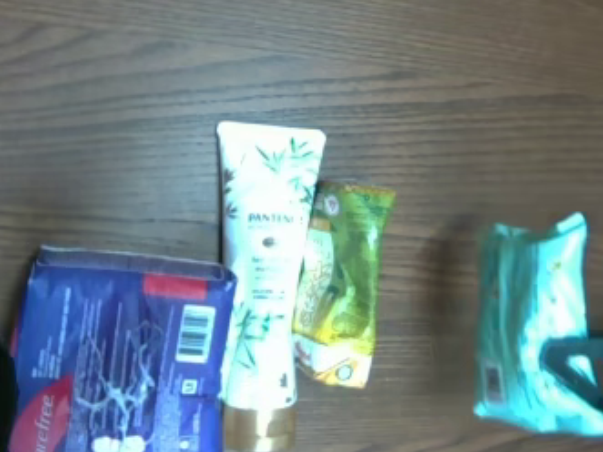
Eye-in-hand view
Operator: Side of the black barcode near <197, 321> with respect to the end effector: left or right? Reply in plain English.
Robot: Relative to the end effector, the black barcode near <197, 321> falls on the left.
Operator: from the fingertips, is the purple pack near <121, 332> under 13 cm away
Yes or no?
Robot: no
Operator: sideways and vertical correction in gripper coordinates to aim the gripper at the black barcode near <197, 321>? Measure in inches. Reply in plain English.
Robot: To center the black barcode near <197, 321> on the tool axis, the gripper moves 2.8 in to the left and 6.6 in down.
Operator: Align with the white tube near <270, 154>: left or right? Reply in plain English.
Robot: In this image, the white tube near <270, 154> sits on the gripper's left.
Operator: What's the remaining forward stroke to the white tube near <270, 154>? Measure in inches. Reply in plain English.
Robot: In the gripper's forward direction, the gap from the tips to the white tube near <270, 154> measures 11.9 in.
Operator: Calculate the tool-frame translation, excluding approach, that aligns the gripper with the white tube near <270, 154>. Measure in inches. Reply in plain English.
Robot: To center the white tube near <270, 154> on the tool axis, the gripper moves 1.3 in to the left and 4.1 in down.
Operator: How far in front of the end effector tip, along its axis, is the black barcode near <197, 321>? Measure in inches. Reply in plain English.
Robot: The approach-axis offset between the TCP and the black barcode near <197, 321> is 8.0 in.
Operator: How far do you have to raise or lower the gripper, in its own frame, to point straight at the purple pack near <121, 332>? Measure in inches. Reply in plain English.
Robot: The up/down offset of the purple pack near <121, 332> from the tool axis, in the gripper frame, is 6.4 in down.
